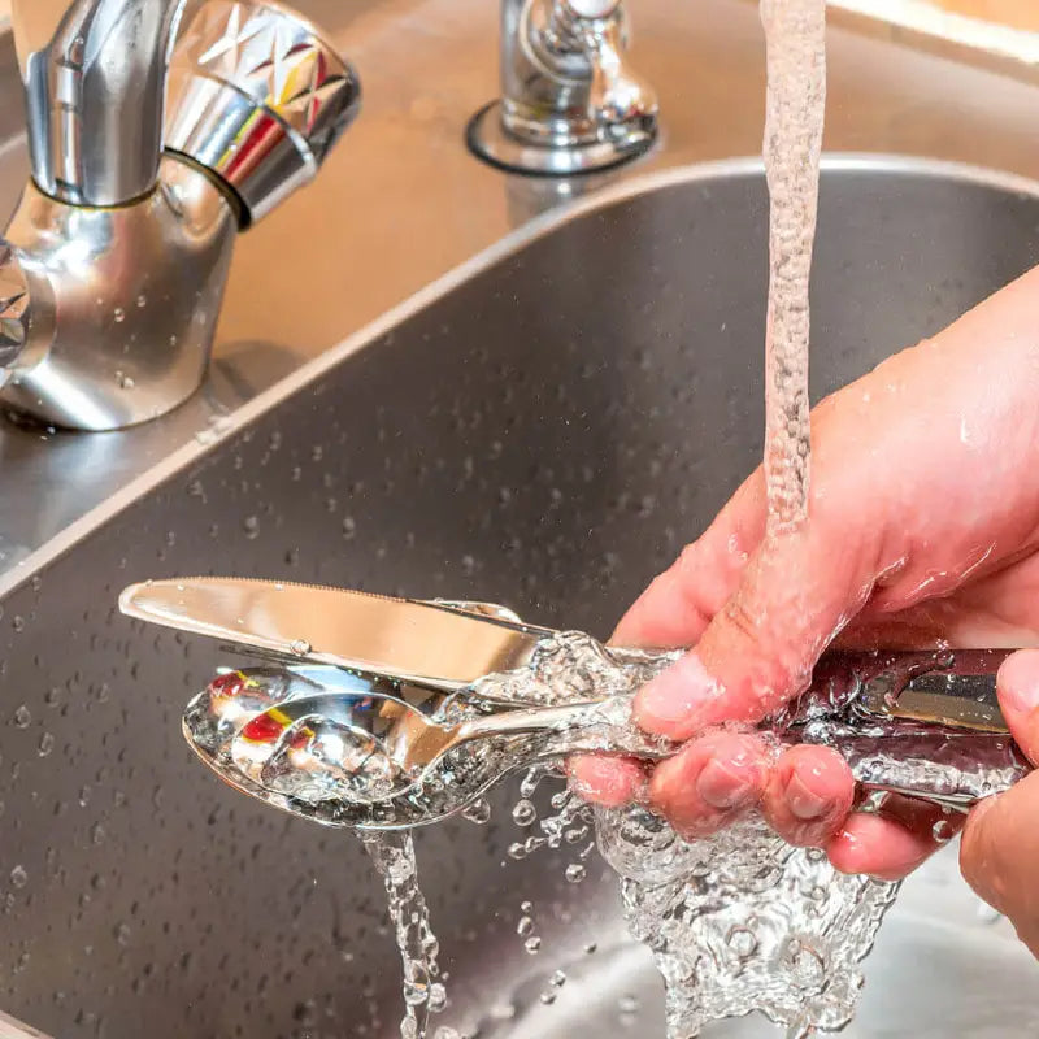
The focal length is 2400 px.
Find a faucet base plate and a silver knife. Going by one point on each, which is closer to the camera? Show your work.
Faucet base plate: pixel (550, 156), depth ≈ 73.7 cm
Silver knife: pixel (342, 627), depth ≈ 55.0 cm
Compare the depths: 55.0 < 73.7
Closer: silver knife
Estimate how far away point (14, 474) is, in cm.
61.9
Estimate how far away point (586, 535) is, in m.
0.73
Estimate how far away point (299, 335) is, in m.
0.67
